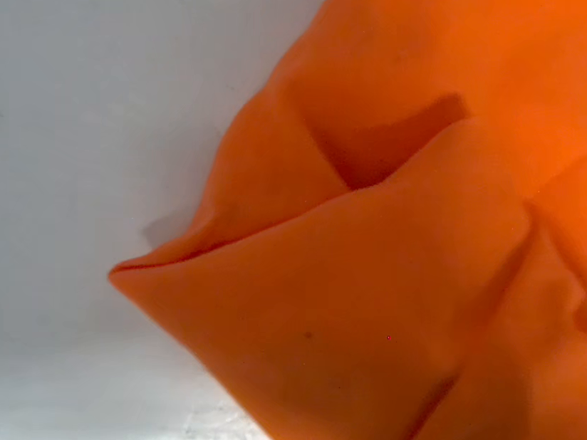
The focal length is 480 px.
As far as I can tell, the point at <30, 268> is 0.130 meters from the camera.
From the viewpoint of this photo, the point at <548, 107> is 0.132 meters away.
The z-distance from the camera to the point at <147, 195> is 0.132 meters.
In the real scene, the point at <564, 320> and the point at <249, 238> are separated by 0.097 meters, point to point.
The distance of the point at <147, 195> from the point at <216, 14> is about 0.047 meters.
